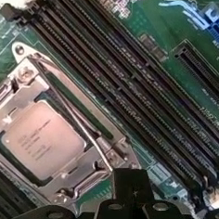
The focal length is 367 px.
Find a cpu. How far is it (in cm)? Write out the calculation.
Pixel: (43, 141)
Endpoints: (17, 116), (65, 164)
Apparent span = sqrt((65 - 17)^2 + (164 - 116)^2) = 68 px
Physical span: about 4.0 cm
Distance = focal length * physical span / apparent span = 367 * 4.0 / 68 = 21.6 cm
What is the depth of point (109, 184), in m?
0.23
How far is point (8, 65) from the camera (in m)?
0.21
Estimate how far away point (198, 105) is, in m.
0.20
